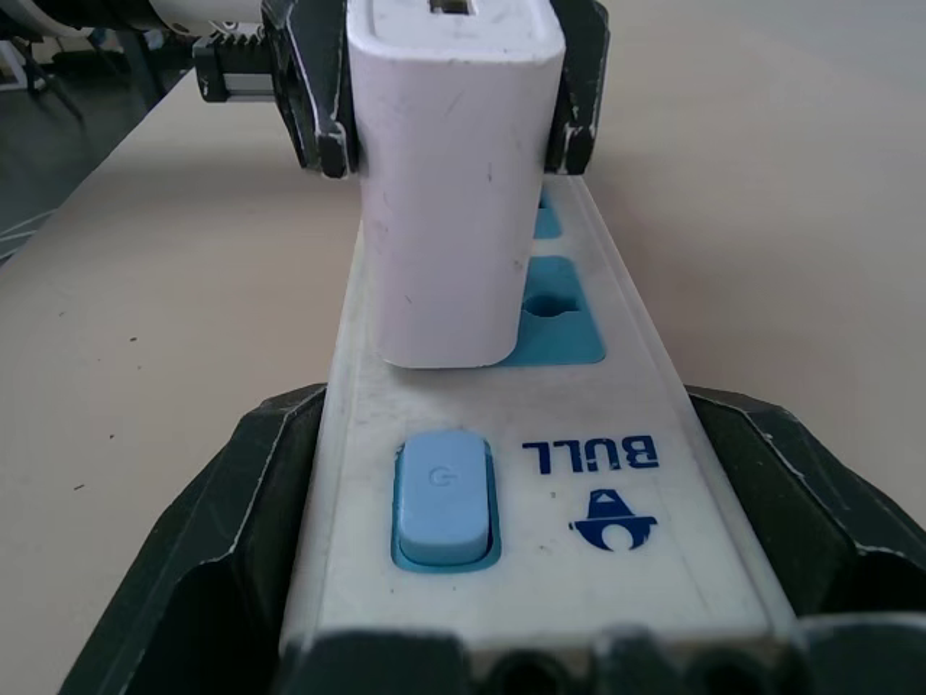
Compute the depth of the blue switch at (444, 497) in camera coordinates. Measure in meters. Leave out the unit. 0.070
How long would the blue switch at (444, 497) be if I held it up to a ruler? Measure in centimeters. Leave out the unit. 1.7
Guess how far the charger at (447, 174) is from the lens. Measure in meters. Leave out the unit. 0.071
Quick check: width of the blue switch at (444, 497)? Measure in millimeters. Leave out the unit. 11
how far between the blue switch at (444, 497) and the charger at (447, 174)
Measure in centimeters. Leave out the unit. 4.0
